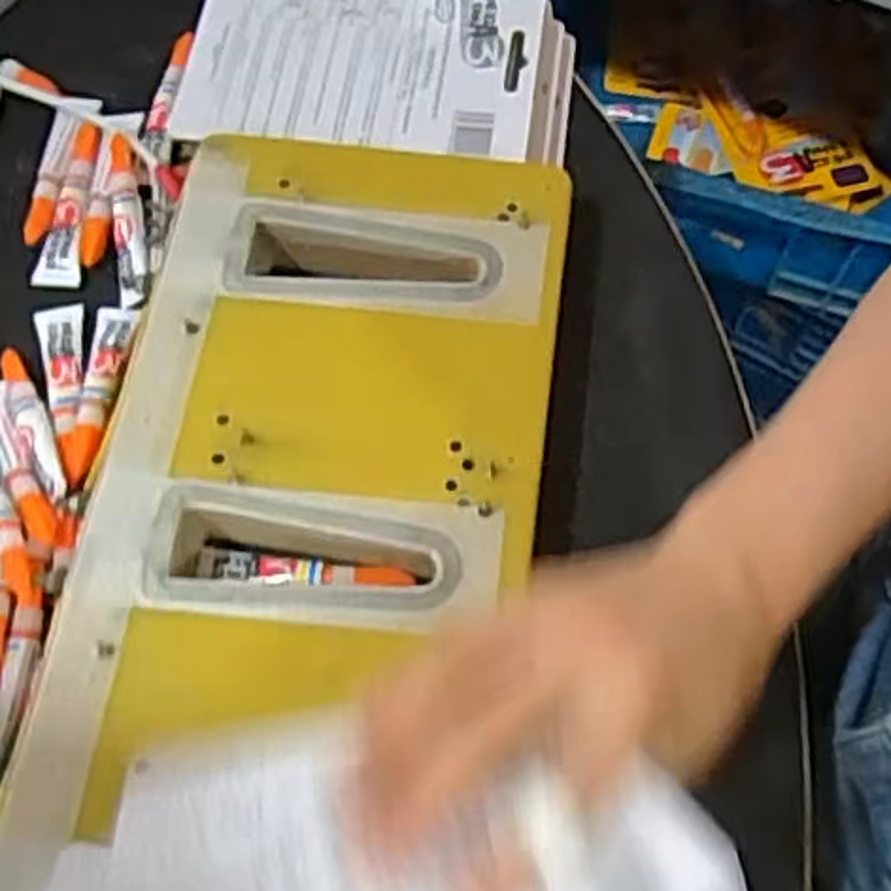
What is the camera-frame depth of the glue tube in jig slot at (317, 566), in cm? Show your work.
Edges: (210, 563), (425, 580)
Real size parallel to the image plane ≈ 8.6 cm
Apparent size = √((425 − 210)² + (580 − 563)²) = 216 px
Focal length ≈ 1100 px
Distance from the camera = focal length × real size ÷ apparent size = 1100 × 8.6 ÷ 216 = 43.8 cm
